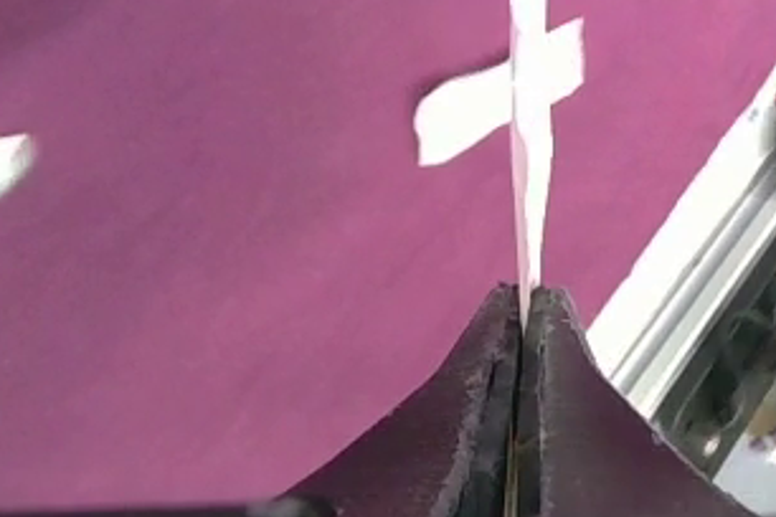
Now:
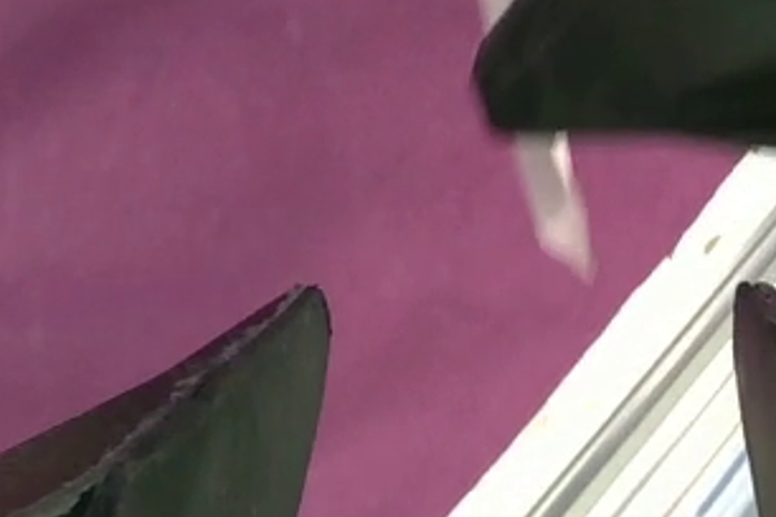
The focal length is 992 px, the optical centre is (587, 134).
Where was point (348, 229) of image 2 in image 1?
[211, 440]
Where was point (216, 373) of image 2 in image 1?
on the gripper
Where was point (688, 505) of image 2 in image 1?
out of view
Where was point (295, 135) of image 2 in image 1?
[151, 358]
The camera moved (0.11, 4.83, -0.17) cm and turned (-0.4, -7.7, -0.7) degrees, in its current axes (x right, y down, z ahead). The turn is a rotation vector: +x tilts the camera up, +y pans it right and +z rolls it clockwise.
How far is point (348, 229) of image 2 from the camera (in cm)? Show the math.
In image 1: (211, 440)
Lens distortion: small
Corrected for the turn = (211, 440) rotated by (0.4, 7.7, 0.7) degrees = (354, 417)
Shift in y = 417 - 229 = 188 px
Pixels from centre = 417 - 134 = 283 px
Depth = (focal length * move down - pixels from centre * move ahead) / shift = (992 * 4.83 - 283 * (-0.17)) / 188 = (4791.36 - (-48.11)) / 188 = 4839.47 / 188 = 25.7 cm
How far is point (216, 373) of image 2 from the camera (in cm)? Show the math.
In image 1: it moves with the camera, so can't triangulate
Depth by eye ≈ 10.7 cm
